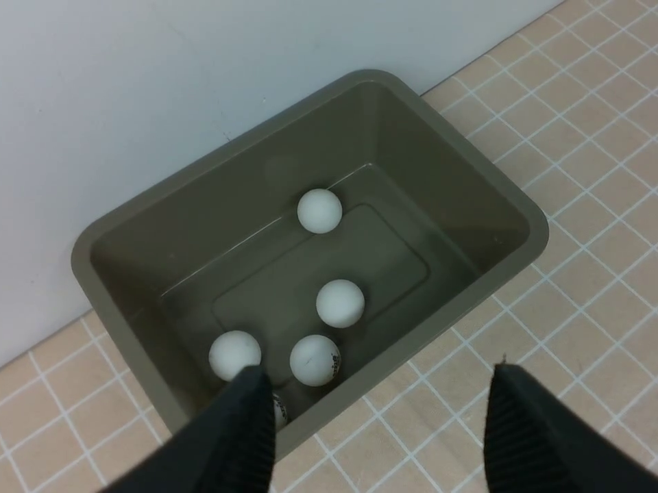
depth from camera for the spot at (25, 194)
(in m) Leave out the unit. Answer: 0.423
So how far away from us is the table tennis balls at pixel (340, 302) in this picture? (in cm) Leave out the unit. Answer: 49.0
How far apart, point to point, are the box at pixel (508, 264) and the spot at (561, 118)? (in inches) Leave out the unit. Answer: 9.9
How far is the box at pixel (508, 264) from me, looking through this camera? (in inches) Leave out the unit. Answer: 17.3
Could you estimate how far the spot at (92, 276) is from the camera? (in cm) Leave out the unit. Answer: 45.7
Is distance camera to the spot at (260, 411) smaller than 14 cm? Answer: Yes
